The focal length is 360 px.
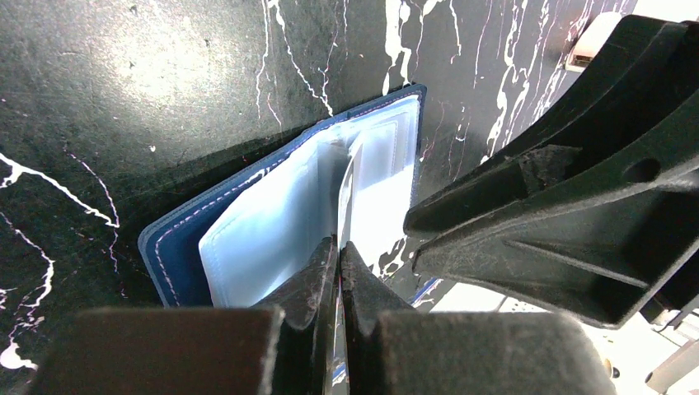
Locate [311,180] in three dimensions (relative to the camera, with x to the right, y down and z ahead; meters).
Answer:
(-0.013, -0.009, 0.152)

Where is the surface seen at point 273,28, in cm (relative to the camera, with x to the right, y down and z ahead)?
(-2.3, -5.7, 11.7)

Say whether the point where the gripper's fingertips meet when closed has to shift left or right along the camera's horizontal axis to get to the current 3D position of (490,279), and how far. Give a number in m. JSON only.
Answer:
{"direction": "right", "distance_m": 0.061}

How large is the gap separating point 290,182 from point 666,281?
13.7 centimetres

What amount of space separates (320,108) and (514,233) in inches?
3.53

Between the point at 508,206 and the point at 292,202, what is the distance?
0.083 metres

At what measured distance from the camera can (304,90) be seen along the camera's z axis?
0.452 feet

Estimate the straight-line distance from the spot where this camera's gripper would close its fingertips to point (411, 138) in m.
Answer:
0.080

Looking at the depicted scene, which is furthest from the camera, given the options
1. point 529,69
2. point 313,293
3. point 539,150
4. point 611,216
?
point 529,69

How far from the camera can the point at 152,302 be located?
129 mm

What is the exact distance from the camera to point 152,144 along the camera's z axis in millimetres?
105

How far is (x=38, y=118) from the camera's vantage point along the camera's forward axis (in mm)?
84

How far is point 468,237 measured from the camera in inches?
5.10

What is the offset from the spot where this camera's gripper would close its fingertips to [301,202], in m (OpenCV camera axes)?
(-0.015, -0.017, 0.002)

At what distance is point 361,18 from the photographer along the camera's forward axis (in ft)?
0.467

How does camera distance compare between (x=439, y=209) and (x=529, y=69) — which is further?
(x=529, y=69)

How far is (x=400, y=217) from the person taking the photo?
223 mm

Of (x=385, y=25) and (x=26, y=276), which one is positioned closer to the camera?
(x=26, y=276)

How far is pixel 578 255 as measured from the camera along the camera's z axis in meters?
0.129

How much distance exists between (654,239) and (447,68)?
0.433ft

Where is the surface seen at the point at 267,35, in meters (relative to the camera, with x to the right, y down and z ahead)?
(-0.025, -0.054, 0.116)

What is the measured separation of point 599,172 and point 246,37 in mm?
121

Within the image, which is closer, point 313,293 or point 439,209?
point 313,293

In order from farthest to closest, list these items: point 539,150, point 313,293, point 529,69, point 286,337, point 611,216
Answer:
point 529,69 > point 539,150 > point 611,216 > point 313,293 > point 286,337

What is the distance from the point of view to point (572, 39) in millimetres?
347

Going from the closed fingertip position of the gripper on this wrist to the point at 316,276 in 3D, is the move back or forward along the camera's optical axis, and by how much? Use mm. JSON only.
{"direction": "back", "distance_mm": 52}
